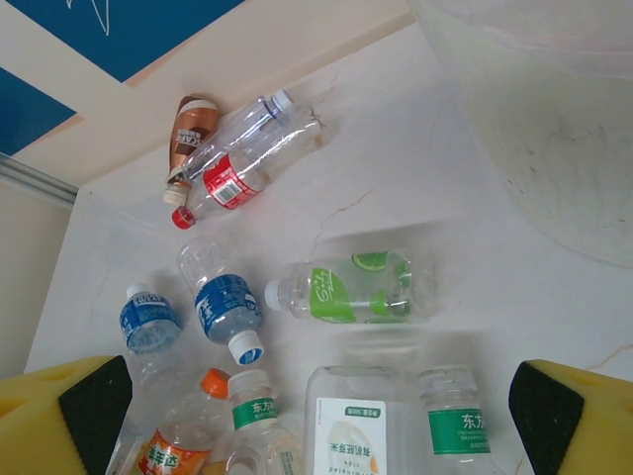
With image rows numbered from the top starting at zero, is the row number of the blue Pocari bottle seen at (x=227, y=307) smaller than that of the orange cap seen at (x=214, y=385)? Yes
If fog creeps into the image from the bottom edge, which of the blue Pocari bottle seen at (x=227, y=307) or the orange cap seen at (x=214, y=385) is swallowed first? The orange cap
